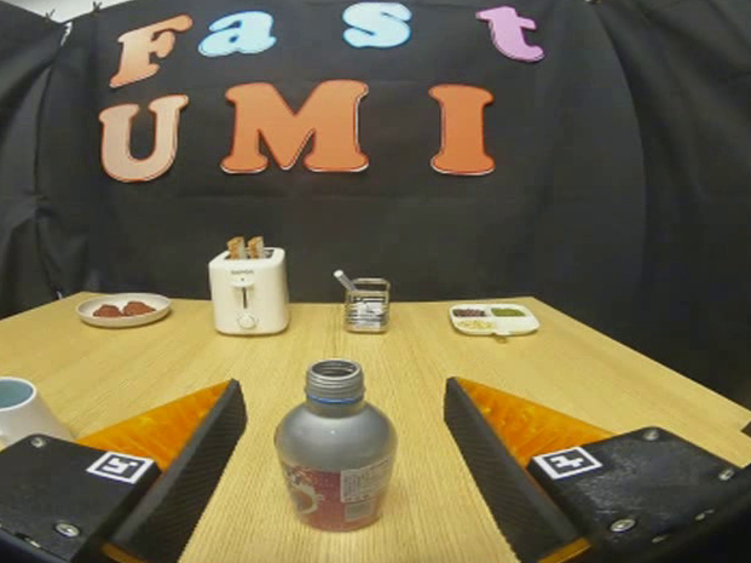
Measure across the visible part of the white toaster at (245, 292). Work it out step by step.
Actual span ≈ 15.0 cm
Edges: (210, 296), (286, 289)
Span in pixels = sqrt((286 - 210)^2 + (296 - 289)^2) = 76 px
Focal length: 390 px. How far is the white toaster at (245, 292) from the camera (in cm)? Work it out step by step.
Depth = focal length * actual span / span in pixels = 390 * 15.0 / 76 = 77.0 cm
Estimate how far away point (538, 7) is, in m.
0.878
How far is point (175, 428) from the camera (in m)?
0.103
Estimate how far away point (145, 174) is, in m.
1.008
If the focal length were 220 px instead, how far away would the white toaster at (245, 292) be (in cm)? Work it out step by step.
Depth = focal length * actual span / span in pixels = 220 * 15.0 / 76 = 43.4 cm
